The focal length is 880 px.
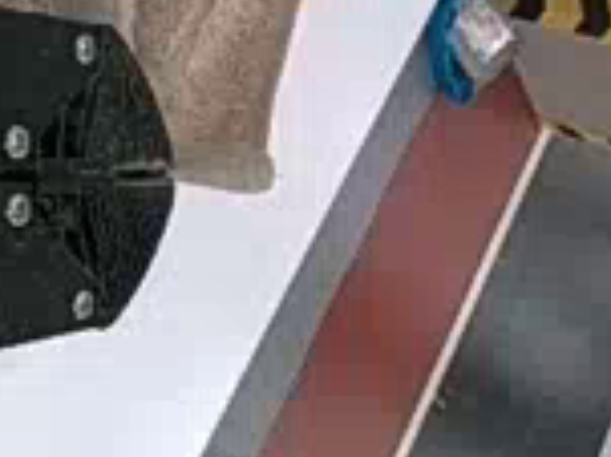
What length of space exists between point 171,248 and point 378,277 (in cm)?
203.9

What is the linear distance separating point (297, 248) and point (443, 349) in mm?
2569

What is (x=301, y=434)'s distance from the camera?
2318 mm

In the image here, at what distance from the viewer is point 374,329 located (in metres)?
2.453

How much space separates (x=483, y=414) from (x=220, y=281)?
3.293 meters

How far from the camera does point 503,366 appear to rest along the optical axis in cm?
350.8

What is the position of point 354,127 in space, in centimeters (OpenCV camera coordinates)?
(2.5, -4.9, 42.8)

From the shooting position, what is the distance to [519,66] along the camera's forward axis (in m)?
2.563

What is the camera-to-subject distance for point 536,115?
9.636 feet

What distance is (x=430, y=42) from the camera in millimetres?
2107

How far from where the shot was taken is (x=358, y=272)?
2.273 metres

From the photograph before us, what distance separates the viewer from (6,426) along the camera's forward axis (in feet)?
1.036

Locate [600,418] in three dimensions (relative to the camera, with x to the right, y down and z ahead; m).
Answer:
(1.956, 1.265, 5.647)

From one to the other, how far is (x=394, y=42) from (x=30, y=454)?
24.0 cm

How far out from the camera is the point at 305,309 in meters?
2.116

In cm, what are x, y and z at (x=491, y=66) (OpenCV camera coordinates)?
(46.7, -40.4, 213.7)
